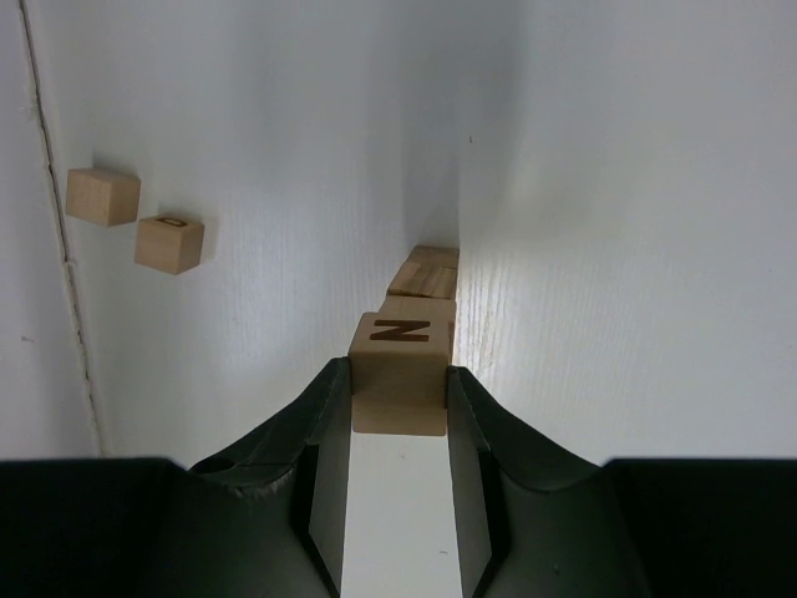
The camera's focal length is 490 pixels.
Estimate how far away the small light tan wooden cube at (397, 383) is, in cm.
15.3
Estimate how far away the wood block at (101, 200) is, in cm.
31.4
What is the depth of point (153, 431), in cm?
38.8
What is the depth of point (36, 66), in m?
0.32
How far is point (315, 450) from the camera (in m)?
0.08
